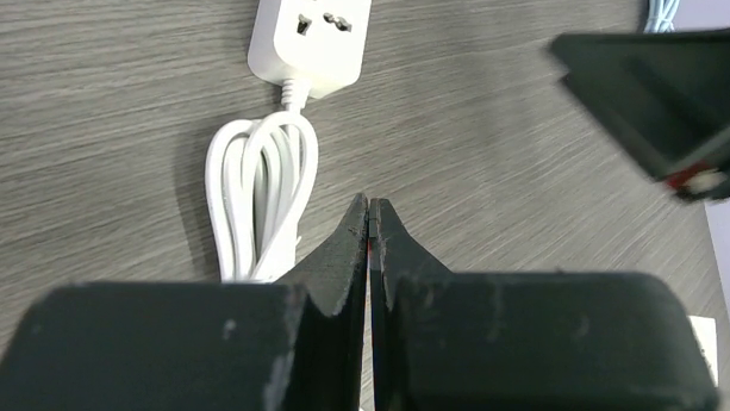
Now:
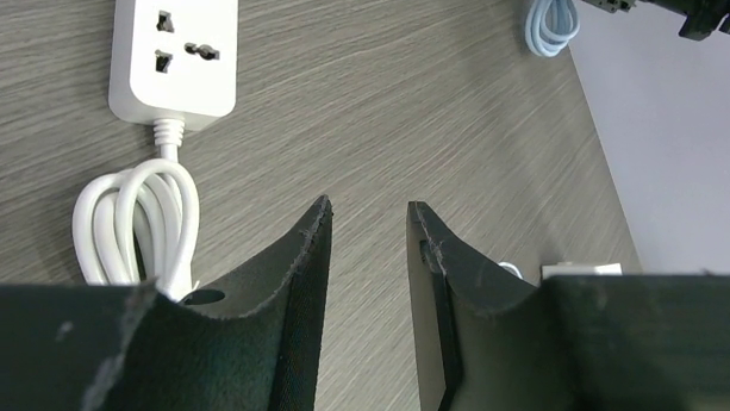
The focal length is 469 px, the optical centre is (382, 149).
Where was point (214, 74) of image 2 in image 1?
[345, 45]
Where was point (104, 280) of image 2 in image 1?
[225, 219]
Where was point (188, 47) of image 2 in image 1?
[326, 16]
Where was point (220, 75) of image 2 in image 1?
[350, 47]
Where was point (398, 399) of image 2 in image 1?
hidden
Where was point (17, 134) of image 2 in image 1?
[171, 72]
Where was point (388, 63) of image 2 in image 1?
[497, 68]
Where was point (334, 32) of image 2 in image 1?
[450, 30]
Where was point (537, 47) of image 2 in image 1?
hidden
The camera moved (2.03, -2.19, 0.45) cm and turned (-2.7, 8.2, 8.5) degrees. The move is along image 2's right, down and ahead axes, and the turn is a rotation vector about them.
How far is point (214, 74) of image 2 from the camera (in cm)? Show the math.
Match in image 1: (345, 45)
Lens distortion: small
Corrected for the turn = (345, 45) rotated by (2.7, -8.2, -8.5) degrees = (258, 31)
Shift in x = 258 - 214 = 44 px
Pixels from centre = 258 - 382 = -124 px
Depth = (focal length * move right - pixels from centre * move ahead) / shift = (469 * 2.03 - (-124) * 0.45) / 44 = (952.07 - (-55.8)) / 44 = 1007.87 / 44 = 22.9 cm
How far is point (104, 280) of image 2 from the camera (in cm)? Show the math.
Match in image 1: (225, 219)
Lens distortion: small
Corrected for the turn = (225, 219) rotated by (2.7, -8.2, -8.5) degrees = (159, 229)
Shift in x = 159 - 104 = 55 px
Pixels from centre = 159 - 382 = -223 px
Depth = (focal length * move right - pixels from centre * move ahead) / shift = (469 * 2.03 - (-223) * 0.45) / 55 = (952.07 - (-100.35)) / 55 = 1052.42 / 55 = 19.1 cm
